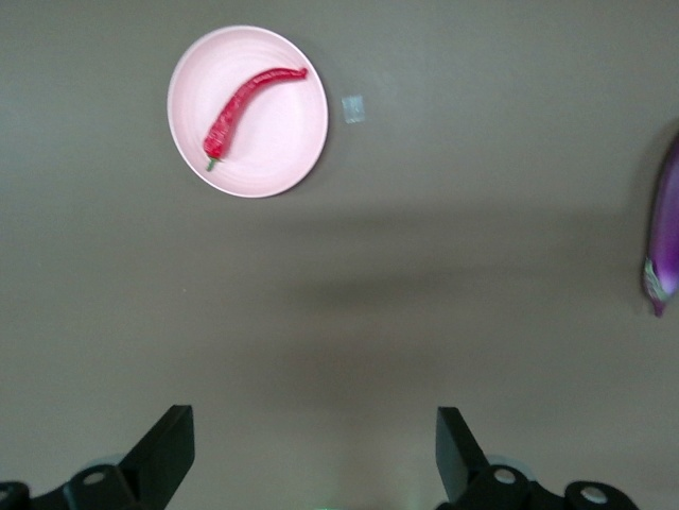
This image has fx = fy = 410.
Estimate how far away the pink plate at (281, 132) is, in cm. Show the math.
Real size ≈ 20.0 cm
Opposite edges: (247, 27), (247, 197)
Size in pixels = 197 - 27 = 170 px
Depth = focal length · real size / size in pixels = 410 · 20.0 / 170 = 48.2 cm
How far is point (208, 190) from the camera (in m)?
0.554
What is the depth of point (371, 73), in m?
0.496
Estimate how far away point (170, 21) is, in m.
0.500
